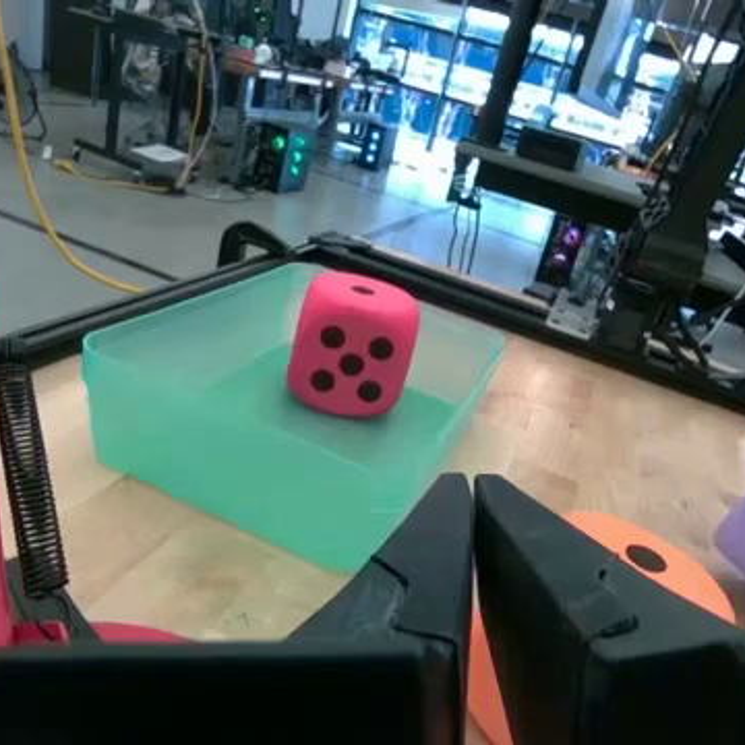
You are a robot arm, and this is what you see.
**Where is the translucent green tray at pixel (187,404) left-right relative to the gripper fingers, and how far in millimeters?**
left: 117

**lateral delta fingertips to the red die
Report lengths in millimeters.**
left: 49

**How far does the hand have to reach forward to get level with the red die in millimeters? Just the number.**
331

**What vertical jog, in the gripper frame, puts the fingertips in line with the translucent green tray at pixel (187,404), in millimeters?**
down: 65

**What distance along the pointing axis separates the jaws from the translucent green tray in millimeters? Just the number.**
200

